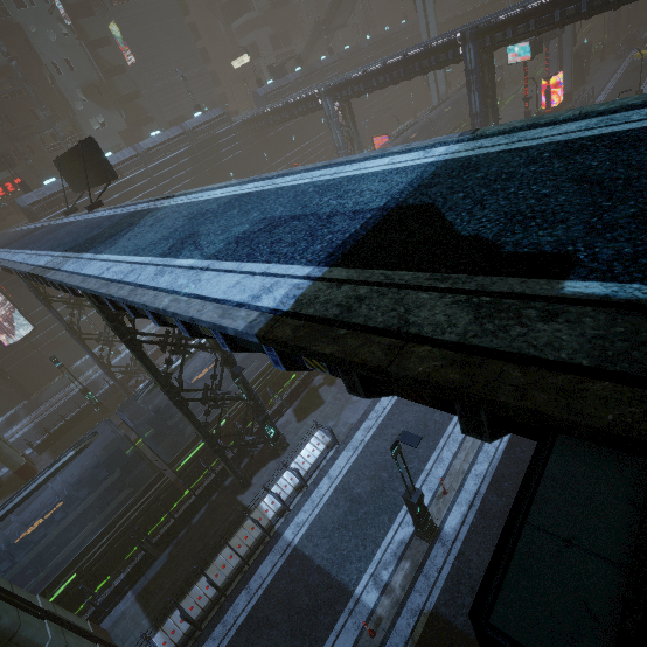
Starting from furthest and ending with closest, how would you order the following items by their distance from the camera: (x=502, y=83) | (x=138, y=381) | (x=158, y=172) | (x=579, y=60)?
1. (x=502, y=83)
2. (x=579, y=60)
3. (x=158, y=172)
4. (x=138, y=381)

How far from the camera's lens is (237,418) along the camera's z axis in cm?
1943

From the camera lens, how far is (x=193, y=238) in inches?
266

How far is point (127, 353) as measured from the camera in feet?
106

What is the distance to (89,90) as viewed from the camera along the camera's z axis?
1669 inches

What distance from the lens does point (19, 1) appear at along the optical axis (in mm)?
36952

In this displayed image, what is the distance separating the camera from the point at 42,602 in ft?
38.1

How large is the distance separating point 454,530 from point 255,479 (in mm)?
8719

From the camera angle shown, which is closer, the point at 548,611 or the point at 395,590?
the point at 548,611

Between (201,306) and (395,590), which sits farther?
(395,590)

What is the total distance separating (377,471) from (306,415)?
5.08 metres

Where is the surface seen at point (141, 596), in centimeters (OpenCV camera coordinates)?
(-721, 1077, 1444)

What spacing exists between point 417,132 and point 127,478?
134ft

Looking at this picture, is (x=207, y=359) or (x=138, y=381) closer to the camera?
(x=207, y=359)

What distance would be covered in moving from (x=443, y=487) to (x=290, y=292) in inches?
495

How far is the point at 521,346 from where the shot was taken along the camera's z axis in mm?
2227

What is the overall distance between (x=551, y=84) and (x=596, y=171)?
53.7 meters

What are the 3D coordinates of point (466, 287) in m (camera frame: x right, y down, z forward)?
(1.04, -0.26, 2.79)

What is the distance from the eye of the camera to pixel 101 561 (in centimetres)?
1519

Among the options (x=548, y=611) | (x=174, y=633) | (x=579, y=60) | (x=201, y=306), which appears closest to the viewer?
(x=548, y=611)

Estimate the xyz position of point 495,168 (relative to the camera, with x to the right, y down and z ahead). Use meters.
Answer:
(1.97, -1.78, 4.40)

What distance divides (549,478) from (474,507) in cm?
1342

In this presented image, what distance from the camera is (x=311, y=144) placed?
5231cm
